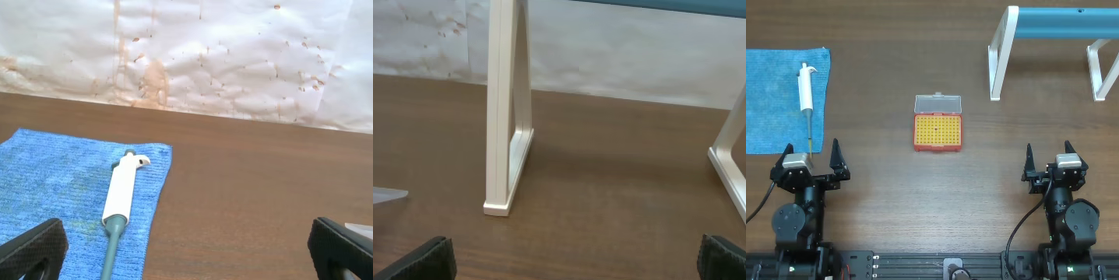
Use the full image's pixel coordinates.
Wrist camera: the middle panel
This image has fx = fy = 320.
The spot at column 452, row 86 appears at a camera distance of 0.625 meters.
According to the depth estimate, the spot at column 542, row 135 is 0.491 meters from the camera.
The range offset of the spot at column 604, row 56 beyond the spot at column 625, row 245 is 0.275 meters.
